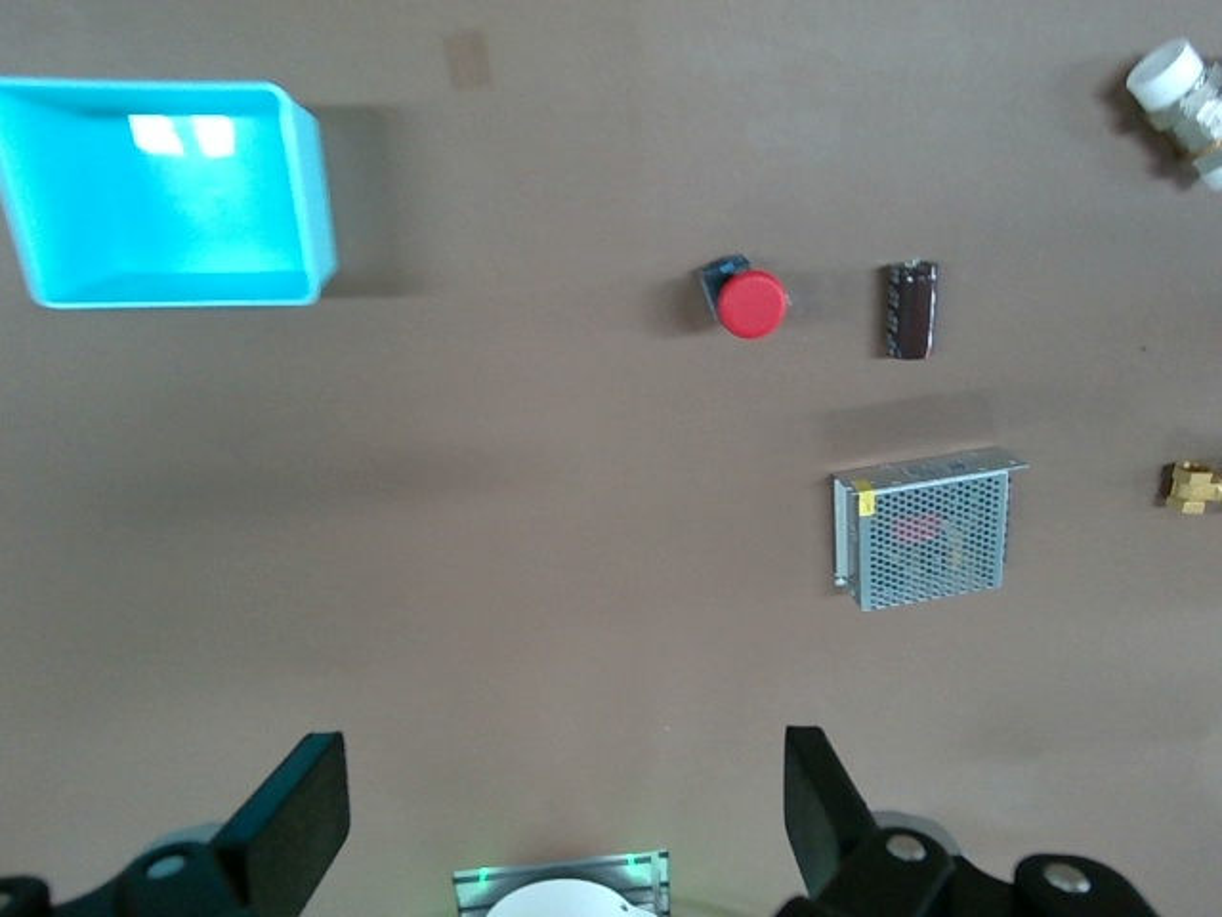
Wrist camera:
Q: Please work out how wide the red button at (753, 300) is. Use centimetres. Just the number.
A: 3.9
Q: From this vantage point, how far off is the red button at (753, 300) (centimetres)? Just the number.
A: 41.5
